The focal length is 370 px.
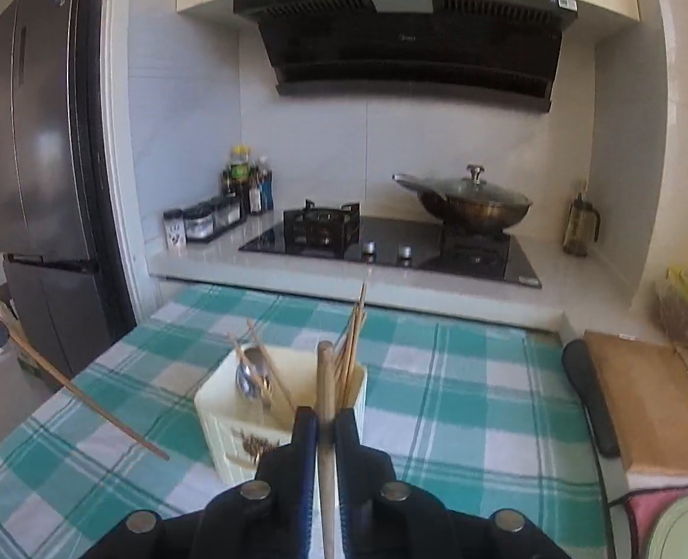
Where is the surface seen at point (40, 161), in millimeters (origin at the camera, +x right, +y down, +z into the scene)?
(-938, -407, 834)

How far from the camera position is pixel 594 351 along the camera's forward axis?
0.504 m

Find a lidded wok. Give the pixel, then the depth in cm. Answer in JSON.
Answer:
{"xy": [474, 201], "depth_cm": 82.0}

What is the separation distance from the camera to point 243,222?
1.199 m

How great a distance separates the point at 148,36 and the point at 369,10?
1.994 ft

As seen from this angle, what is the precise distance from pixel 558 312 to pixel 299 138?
1022mm

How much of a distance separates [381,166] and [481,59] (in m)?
0.514

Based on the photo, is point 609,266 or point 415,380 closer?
point 415,380

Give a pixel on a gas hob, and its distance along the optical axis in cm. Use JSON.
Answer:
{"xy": [389, 249], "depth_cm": 95.4}

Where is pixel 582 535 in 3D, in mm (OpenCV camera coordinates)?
(287, 284, 286)

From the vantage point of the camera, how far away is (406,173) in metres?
1.232

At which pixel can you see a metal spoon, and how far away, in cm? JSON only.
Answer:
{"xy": [248, 375], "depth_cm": 41.8}

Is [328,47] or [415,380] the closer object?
[415,380]

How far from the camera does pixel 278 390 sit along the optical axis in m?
0.426

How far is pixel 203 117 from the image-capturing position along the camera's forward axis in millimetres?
1074

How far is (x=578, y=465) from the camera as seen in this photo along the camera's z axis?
0.385 meters

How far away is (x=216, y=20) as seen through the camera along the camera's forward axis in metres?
0.979

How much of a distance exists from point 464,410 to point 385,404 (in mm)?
120

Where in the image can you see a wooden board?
[655, 403]

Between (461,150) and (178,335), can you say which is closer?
(178,335)

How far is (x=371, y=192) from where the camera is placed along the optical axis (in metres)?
1.289
